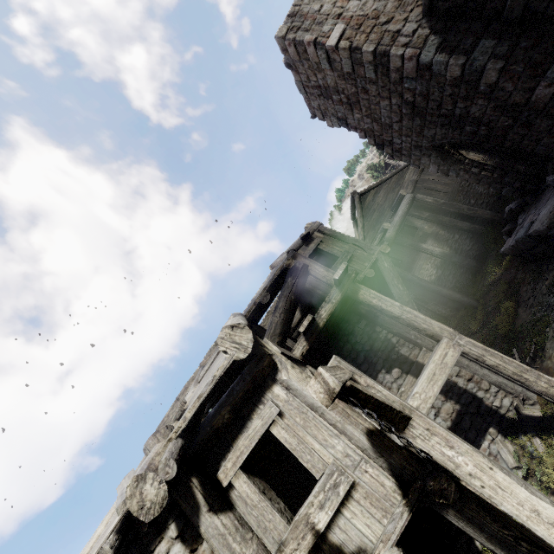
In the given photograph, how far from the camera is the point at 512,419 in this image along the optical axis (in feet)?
22.8

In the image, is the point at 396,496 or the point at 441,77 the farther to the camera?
the point at 441,77

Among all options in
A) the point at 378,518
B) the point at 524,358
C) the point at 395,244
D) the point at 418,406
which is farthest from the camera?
the point at 395,244

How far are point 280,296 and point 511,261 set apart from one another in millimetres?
10954

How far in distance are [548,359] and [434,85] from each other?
26.8 ft

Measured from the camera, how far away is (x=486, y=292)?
13.0m

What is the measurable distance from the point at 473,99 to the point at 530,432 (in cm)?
878

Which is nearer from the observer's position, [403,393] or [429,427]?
[429,427]

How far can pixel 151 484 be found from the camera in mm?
3598

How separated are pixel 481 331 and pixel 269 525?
1221 centimetres

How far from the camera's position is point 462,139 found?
958cm

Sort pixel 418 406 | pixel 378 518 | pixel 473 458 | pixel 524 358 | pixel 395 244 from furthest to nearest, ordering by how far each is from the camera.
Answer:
pixel 395 244 → pixel 524 358 → pixel 418 406 → pixel 378 518 → pixel 473 458

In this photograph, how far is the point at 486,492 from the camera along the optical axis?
7.84 ft

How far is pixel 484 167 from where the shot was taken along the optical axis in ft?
35.1

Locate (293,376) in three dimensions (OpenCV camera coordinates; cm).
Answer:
(27, 158, 438)

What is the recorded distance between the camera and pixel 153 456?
400cm

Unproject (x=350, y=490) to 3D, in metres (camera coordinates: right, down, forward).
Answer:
(0.97, 2.84, 3.69)

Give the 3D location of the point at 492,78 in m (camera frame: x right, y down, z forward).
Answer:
(5.42, -5.00, 6.98)

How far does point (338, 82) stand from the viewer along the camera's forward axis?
398 inches

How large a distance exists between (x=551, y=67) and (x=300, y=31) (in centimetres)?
704

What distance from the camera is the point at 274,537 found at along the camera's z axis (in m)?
3.70

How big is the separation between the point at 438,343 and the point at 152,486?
609 centimetres

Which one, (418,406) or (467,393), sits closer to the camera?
(418,406)
